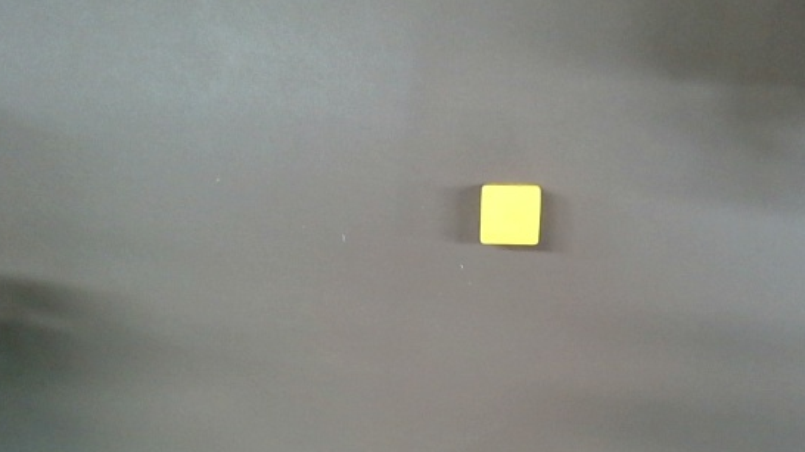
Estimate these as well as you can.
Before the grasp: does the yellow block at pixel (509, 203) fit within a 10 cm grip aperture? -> Yes.
